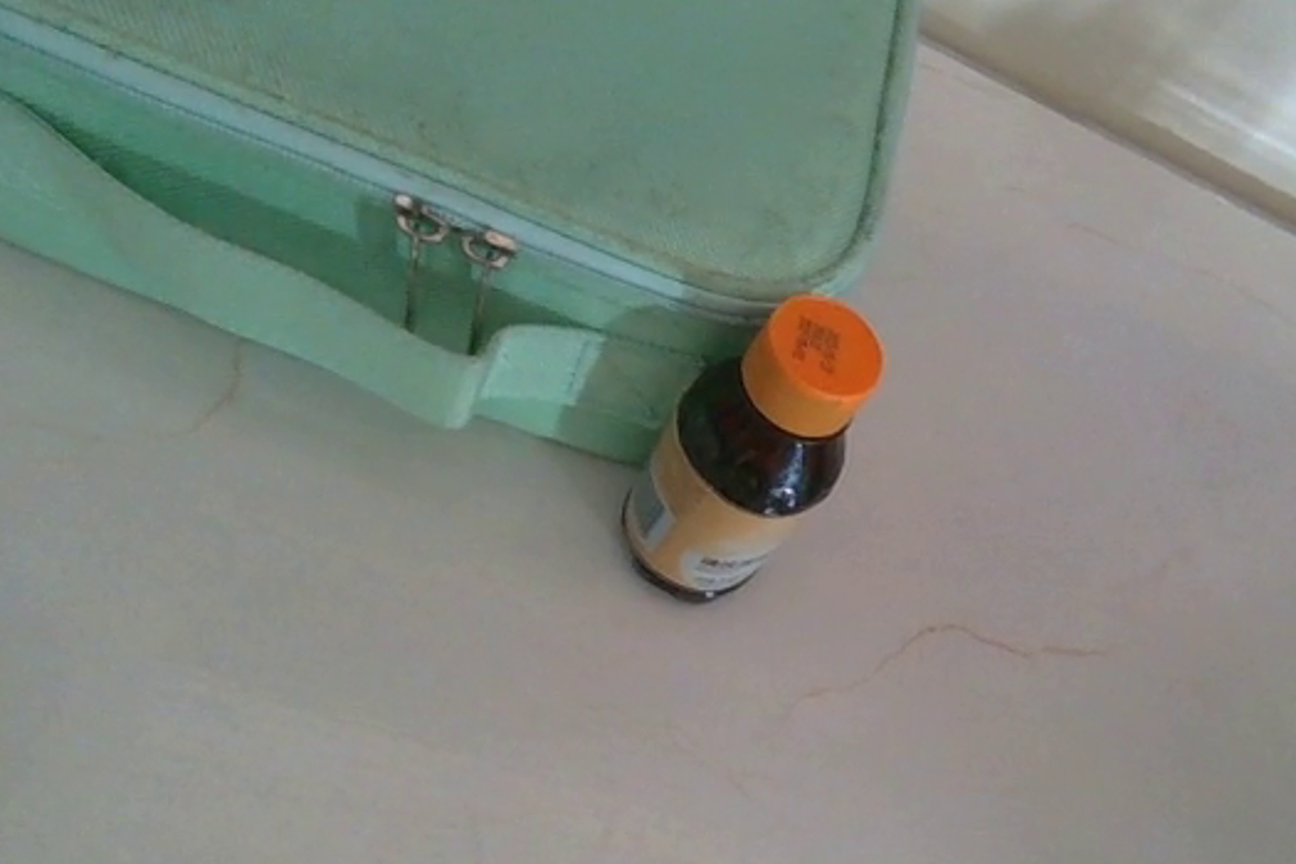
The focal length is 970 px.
How wide is the orange cap, so I know how far to open the claw?

2.7cm

width of the small brown bottle?

4.1cm

Taking depth into account, what's the distance between the orange cap @ 815,361 and the mint-green zip pouch @ 497,201?

7.8cm

